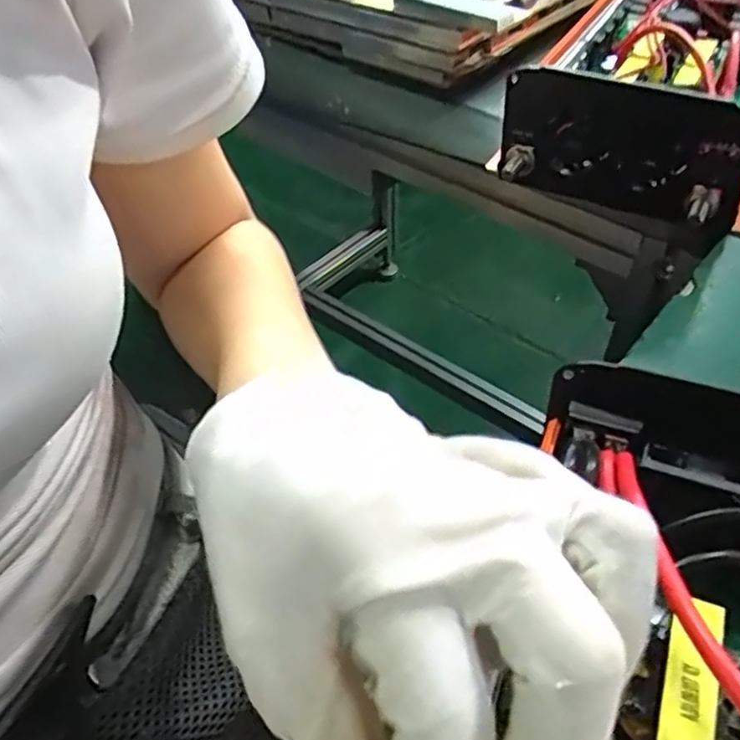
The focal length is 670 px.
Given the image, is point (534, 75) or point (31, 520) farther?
point (534, 75)

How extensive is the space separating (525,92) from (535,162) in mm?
40

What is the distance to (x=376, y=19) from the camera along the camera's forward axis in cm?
48.3

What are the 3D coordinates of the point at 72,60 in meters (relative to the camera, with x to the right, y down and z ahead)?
(-0.084, -0.087, 0.197)

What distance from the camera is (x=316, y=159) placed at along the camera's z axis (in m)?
0.80

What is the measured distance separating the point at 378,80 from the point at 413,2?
0.189ft

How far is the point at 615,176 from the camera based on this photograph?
0.37 meters

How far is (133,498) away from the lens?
326 mm

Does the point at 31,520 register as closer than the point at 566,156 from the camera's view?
Yes

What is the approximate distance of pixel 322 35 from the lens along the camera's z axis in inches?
20.55

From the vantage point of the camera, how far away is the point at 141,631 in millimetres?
314

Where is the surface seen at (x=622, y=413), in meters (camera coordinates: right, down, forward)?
(0.076, 0.013, 0.198)

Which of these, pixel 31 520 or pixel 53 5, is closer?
pixel 53 5

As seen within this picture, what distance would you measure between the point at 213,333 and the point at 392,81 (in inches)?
11.43

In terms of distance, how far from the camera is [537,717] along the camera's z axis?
0.370 ft

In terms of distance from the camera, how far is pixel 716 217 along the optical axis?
33.9 cm

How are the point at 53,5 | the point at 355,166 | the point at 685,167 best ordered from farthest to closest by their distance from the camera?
the point at 355,166
the point at 685,167
the point at 53,5

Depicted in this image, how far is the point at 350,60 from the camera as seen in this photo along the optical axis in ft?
1.68

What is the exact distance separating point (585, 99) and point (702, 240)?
10.0cm

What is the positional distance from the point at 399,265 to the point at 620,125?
1.15 metres

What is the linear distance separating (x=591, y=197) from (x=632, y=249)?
0.155 feet

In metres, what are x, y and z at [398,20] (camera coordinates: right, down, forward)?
(0.021, -0.241, 0.471)

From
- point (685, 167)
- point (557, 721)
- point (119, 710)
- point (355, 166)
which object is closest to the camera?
point (557, 721)
